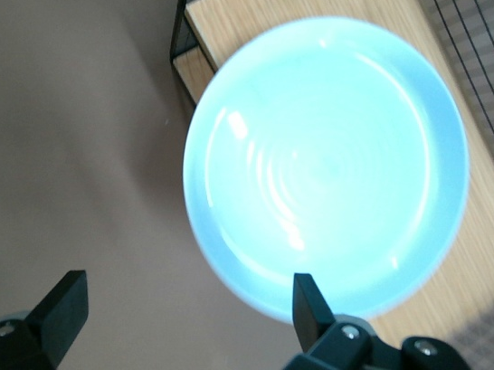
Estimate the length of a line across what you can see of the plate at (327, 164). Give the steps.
True size: about 17.9 cm
Edge pixels: (184, 178), (468, 158)
Apparent size = sqrt((468 - 184)^2 + (178 - 158)^2) = 285 px
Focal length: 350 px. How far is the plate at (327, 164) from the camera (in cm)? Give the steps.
Depth = focal length * true size / apparent size = 350 * 17.9 / 285 = 22.0 cm
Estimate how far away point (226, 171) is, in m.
0.211
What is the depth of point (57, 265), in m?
0.354
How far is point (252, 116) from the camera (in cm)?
21.1
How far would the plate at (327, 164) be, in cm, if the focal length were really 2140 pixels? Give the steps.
Depth = focal length * true size / apparent size = 2140 * 17.9 / 285 = 134.4 cm
